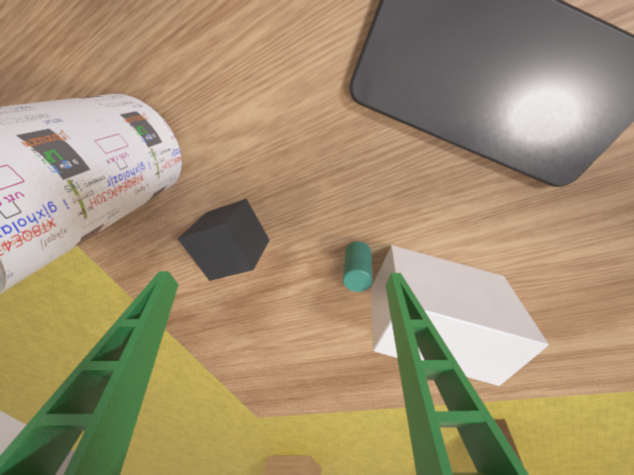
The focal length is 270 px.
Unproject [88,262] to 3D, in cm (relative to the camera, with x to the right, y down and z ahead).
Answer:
(-113.2, 12.5, 132.7)

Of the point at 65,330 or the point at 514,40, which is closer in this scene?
the point at 514,40

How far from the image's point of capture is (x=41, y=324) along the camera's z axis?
5.632ft

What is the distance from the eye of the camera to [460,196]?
0.176 metres

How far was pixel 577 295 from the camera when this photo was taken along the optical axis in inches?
8.02

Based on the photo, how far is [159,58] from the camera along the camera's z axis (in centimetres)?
15.9

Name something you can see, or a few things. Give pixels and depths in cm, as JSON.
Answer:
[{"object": "box", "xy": [461, 314], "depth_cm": 15.7}, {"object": "phone", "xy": [502, 79], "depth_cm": 13.3}, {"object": "cylinder", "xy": [358, 267], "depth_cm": 17.9}, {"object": "cube", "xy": [226, 240], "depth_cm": 17.5}, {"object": "can", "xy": [75, 173], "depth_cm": 11.7}]

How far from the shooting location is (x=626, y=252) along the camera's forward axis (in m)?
0.180

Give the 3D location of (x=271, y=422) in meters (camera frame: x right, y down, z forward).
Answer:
(-0.334, 1.370, 1.986)

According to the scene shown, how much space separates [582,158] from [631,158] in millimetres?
31

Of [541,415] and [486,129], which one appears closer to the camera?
[486,129]

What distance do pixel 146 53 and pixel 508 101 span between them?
0.205 meters

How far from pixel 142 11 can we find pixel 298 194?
5.24 inches

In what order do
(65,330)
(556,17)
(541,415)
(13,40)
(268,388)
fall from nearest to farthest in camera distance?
1. (556,17)
2. (13,40)
3. (268,388)
4. (541,415)
5. (65,330)

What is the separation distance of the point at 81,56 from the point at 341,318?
26.8 cm

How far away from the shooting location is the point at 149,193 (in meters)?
0.166

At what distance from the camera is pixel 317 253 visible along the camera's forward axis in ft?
0.718

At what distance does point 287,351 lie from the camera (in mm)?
298
